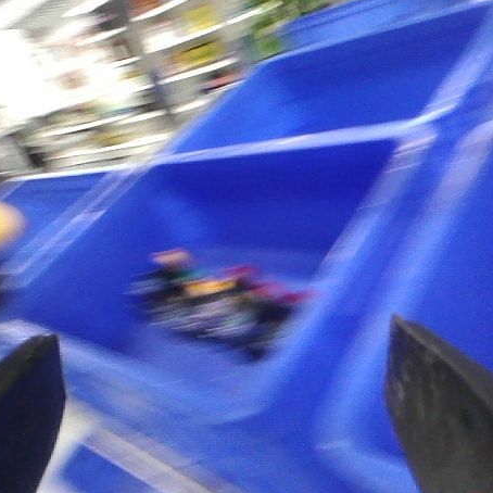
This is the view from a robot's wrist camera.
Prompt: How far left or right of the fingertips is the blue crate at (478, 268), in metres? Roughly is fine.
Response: My estimate is 0.18 metres right.

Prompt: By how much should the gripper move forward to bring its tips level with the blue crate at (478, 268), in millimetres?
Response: Estimated 252 millimetres.

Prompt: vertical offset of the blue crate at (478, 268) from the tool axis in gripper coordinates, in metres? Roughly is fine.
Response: Move the gripper 0.10 metres down.

